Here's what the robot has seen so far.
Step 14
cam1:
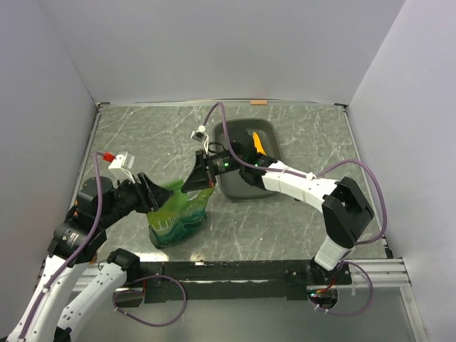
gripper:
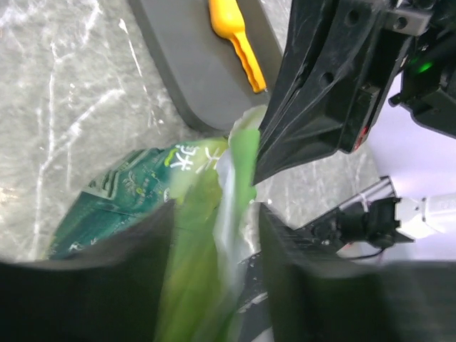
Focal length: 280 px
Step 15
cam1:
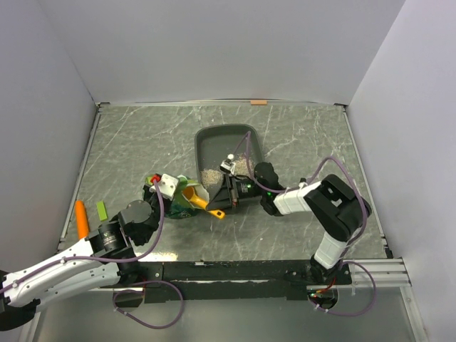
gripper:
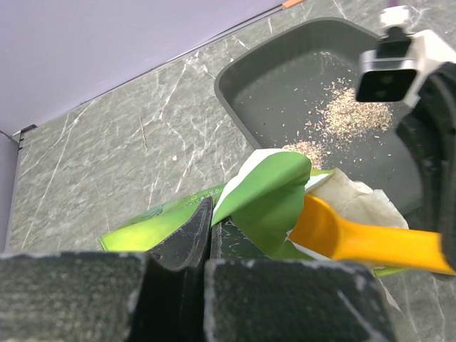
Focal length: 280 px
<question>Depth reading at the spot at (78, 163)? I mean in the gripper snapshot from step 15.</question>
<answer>21 inches.</answer>
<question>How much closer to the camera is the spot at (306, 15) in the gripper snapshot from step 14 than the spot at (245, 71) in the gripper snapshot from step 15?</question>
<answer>13 inches.</answer>
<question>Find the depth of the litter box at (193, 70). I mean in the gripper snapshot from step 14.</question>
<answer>19 inches.</answer>
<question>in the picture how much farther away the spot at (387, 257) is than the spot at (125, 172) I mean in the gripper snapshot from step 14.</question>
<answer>17 inches.</answer>
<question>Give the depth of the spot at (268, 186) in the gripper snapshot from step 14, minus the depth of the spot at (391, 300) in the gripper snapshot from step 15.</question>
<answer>9 inches.</answer>
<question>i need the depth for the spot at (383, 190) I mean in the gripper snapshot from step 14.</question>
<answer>30 inches.</answer>
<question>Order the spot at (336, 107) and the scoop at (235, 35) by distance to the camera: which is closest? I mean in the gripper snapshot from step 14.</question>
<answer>The spot at (336, 107).</answer>
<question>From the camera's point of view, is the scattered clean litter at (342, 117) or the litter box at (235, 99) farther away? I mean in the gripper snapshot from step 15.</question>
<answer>The litter box.</answer>
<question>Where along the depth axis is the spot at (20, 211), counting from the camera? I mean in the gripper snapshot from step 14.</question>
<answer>12 inches.</answer>
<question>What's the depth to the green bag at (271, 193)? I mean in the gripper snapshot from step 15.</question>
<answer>5 inches.</answer>
